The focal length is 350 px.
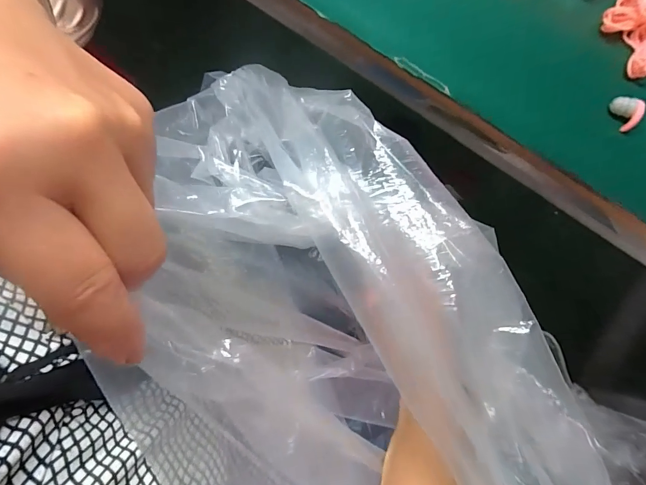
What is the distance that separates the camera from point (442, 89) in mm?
274

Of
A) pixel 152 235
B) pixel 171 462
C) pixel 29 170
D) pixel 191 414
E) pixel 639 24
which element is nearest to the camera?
pixel 29 170

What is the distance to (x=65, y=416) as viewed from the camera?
6.30 inches

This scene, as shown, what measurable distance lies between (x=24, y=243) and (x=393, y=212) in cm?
13.9

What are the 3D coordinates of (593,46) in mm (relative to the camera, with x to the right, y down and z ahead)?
(225, -163, 291)

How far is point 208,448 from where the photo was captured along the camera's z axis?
0.213m

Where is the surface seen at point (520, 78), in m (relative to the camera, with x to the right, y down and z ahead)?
(0.183, -0.152, 0.323)

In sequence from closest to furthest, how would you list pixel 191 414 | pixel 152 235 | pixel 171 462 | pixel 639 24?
pixel 152 235
pixel 171 462
pixel 191 414
pixel 639 24

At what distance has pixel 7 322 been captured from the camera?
16.1cm

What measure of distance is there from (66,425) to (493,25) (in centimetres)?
42.0

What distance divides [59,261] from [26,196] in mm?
18

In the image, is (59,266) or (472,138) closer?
(59,266)

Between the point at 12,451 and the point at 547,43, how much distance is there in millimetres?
442

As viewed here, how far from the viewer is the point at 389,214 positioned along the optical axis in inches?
6.72

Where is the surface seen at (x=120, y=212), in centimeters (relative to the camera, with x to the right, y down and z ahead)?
(-5.9, -0.9, 10.1)

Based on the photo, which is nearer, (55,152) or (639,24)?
(55,152)

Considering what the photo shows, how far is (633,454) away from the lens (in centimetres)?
66.3

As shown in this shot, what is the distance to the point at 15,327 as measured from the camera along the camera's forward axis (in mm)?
162

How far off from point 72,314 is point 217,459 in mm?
163

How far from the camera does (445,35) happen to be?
312 mm

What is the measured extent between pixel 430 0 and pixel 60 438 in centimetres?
39.1

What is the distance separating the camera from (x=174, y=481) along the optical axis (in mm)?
185

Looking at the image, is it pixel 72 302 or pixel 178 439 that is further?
pixel 178 439
